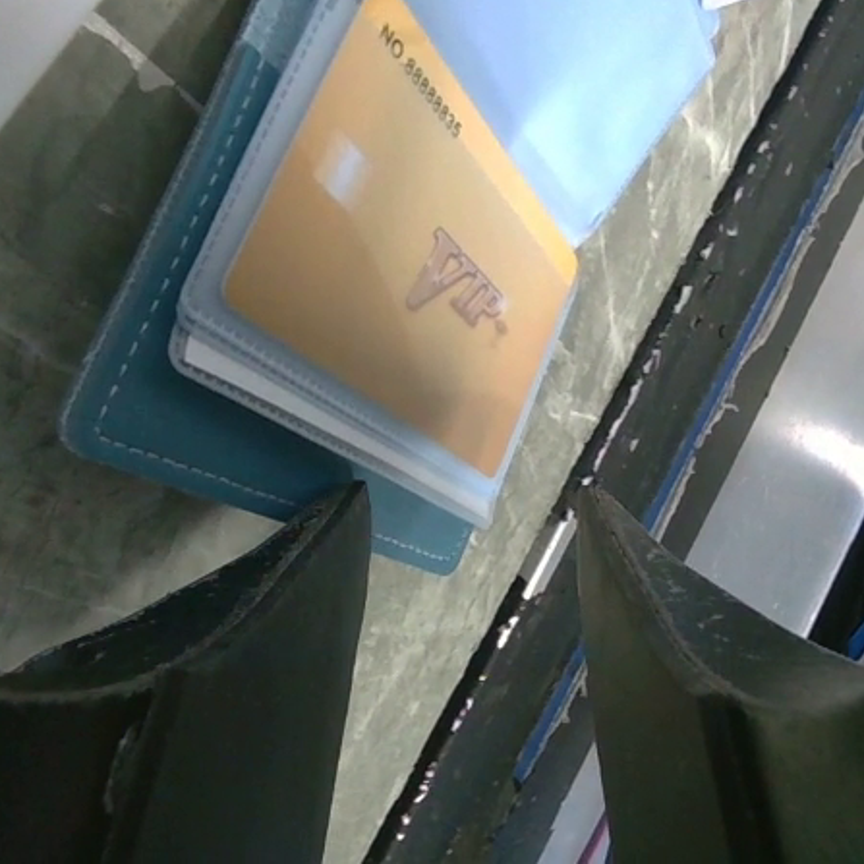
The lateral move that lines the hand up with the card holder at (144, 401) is 41 mm to the left.
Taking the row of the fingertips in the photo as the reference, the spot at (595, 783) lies below it.
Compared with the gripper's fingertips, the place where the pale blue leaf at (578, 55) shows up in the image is higher.
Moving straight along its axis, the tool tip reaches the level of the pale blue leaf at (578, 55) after 79 mm.
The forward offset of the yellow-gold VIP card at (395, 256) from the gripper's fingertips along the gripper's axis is 23 mm.
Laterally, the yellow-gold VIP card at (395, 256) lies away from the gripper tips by 12 mm to the left.
